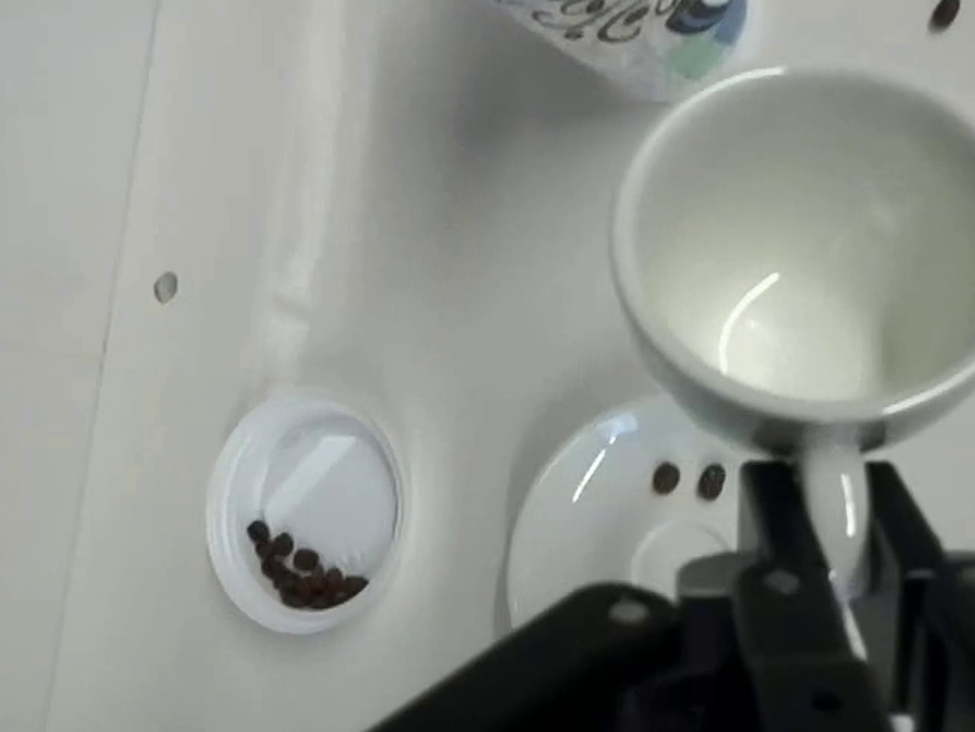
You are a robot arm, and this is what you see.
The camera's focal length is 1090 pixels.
- Would a 4cm slot accommodate the white tea cup at (822, 207) widthwise? Answer yes or no.
- no
- What's the camera depth reading for the white tea cup at (822, 207)?
- around 18.3cm
- Which is farther out, the white saucer at (603, 532) or the small white lid?
- the small white lid
